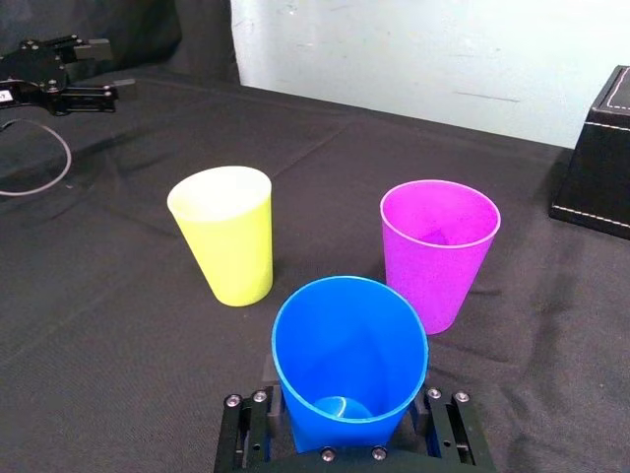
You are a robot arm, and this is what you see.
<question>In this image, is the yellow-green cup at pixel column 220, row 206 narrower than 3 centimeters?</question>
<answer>no</answer>
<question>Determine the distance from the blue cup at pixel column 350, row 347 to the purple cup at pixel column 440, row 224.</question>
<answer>11.1 centimeters</answer>
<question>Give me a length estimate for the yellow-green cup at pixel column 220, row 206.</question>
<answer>9.4 centimeters</answer>
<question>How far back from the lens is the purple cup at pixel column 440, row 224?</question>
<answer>25.0 centimeters</answer>
